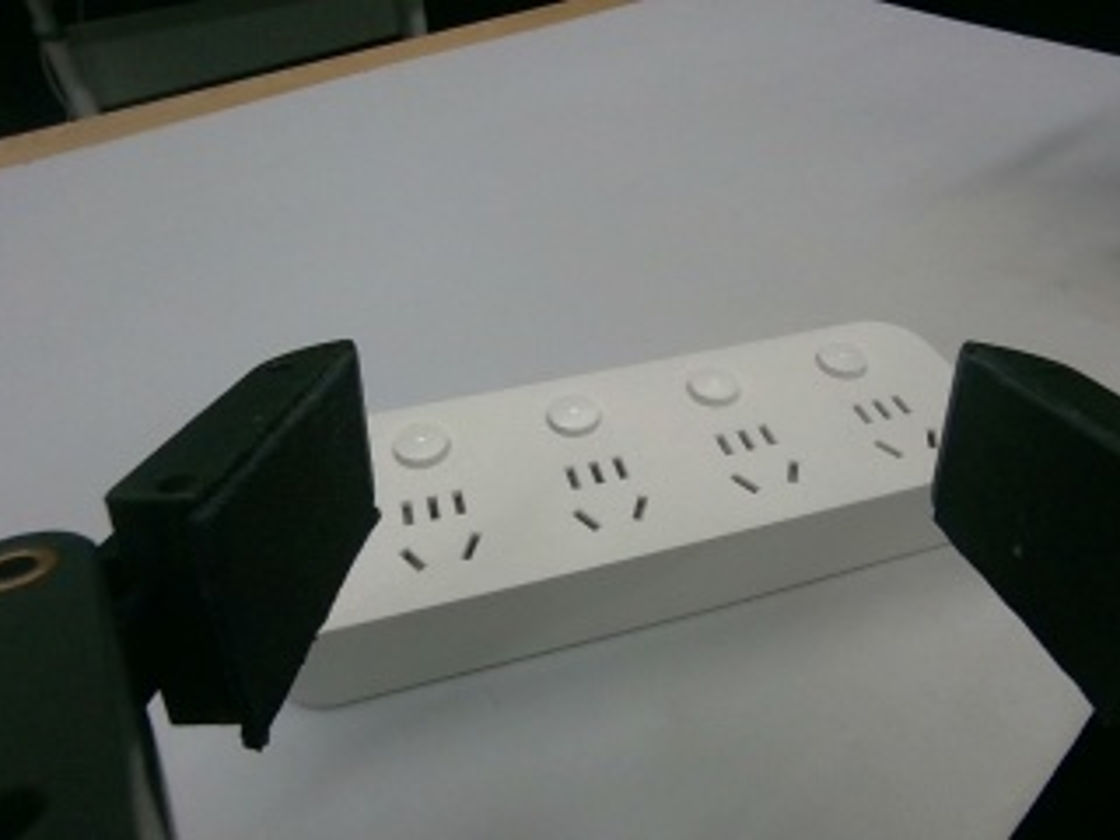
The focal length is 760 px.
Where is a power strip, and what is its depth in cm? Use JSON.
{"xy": [610, 498], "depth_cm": 18.9}
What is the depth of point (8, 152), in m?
0.438
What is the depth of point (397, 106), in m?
0.469
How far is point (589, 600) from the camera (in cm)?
18.0
